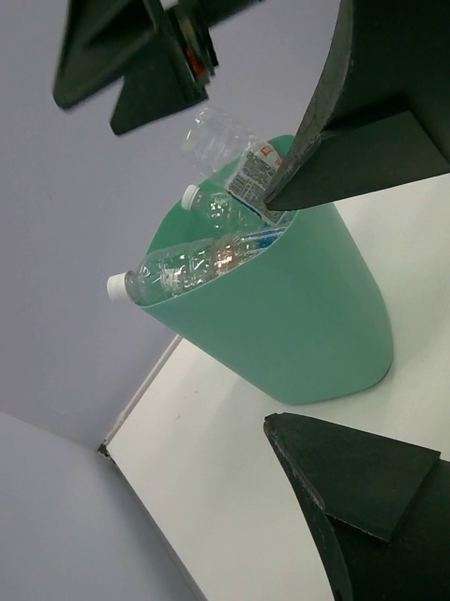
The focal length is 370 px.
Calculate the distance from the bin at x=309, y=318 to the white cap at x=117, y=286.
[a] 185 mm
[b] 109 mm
a
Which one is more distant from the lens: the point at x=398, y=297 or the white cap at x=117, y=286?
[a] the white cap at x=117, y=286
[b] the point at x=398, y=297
b
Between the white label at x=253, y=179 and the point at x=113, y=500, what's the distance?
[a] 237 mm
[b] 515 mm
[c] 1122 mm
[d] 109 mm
b
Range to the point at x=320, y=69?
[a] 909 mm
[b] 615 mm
a
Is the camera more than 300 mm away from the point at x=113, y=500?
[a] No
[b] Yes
b
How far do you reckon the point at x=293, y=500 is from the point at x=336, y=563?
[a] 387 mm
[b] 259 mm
a
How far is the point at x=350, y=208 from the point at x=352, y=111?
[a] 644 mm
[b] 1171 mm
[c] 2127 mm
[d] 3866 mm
a
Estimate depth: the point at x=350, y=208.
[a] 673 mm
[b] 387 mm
a
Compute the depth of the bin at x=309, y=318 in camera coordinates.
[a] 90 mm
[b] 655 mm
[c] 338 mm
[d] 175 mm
c
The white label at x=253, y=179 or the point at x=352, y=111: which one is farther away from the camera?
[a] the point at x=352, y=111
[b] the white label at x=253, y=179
b
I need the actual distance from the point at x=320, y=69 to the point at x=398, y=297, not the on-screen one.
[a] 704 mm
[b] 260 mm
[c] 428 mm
a
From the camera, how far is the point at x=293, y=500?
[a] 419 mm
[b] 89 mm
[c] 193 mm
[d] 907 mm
a
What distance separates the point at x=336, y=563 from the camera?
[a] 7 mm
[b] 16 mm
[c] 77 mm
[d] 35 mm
c
